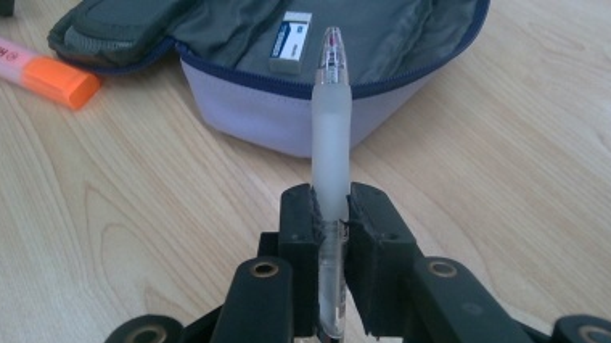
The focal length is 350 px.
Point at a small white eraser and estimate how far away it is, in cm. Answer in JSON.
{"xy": [295, 28], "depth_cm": 21.4}
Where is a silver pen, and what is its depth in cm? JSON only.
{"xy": [332, 99], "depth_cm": 9.9}
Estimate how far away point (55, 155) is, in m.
0.20
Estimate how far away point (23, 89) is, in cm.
22.9
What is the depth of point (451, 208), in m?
0.17
